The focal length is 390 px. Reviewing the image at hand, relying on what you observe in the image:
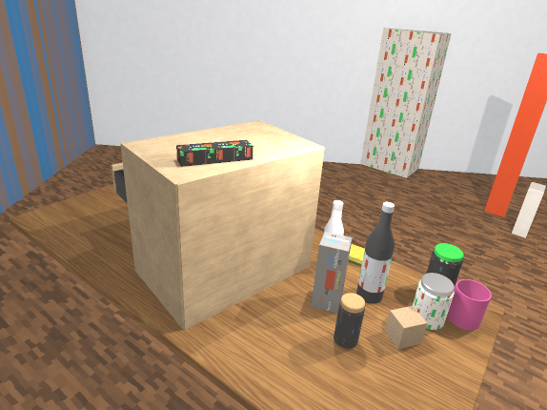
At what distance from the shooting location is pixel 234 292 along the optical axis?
3.515 feet

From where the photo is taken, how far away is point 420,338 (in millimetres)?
991

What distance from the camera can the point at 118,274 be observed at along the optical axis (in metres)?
1.178

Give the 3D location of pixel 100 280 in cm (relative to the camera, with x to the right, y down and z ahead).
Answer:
(-49.3, 21.5, 114.8)

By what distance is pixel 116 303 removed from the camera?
108.7cm

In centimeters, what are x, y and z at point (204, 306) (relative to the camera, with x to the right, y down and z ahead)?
(-17.5, 25.7, 101.6)

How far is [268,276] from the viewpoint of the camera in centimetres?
114.1

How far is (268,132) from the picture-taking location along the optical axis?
1.167 metres

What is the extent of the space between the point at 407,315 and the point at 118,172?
885 mm

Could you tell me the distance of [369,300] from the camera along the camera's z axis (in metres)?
1.120

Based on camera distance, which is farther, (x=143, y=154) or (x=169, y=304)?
(x=169, y=304)

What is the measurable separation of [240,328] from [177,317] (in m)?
0.161

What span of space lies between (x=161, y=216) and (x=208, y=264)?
0.526 feet

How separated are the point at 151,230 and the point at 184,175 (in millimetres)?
215

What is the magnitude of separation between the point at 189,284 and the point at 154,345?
1.093 m

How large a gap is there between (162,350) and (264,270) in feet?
3.301

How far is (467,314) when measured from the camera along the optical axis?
1033 millimetres

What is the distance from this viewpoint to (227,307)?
1076 mm

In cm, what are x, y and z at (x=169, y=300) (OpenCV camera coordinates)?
(-26.8, 24.5, 102.9)
